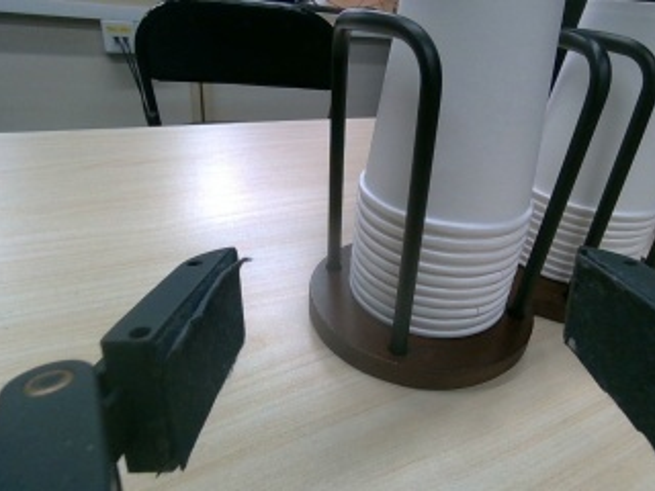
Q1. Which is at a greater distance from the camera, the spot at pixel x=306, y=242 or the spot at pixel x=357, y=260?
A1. The spot at pixel x=306, y=242

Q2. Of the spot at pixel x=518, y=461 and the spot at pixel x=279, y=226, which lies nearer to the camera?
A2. The spot at pixel x=518, y=461

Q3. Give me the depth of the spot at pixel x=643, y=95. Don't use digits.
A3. Seventeen centimetres

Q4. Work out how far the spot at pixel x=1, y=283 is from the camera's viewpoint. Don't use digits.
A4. Twenty-two centimetres

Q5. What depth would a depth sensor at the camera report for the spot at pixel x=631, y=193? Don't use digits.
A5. Twenty centimetres

